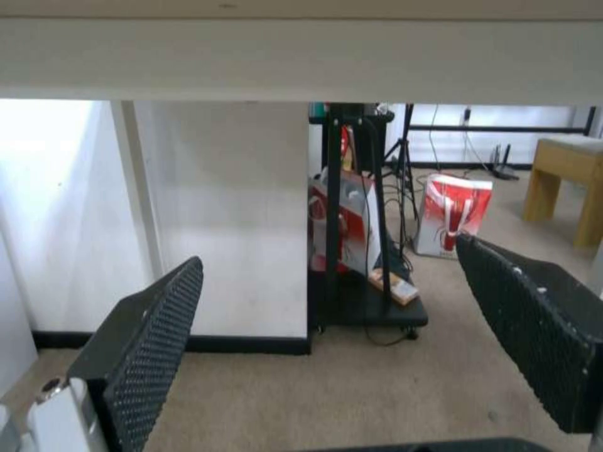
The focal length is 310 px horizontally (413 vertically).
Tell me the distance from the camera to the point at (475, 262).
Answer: 106 millimeters.
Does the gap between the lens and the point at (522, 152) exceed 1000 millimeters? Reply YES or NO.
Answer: YES.
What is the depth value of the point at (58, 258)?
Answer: 928 millimeters.
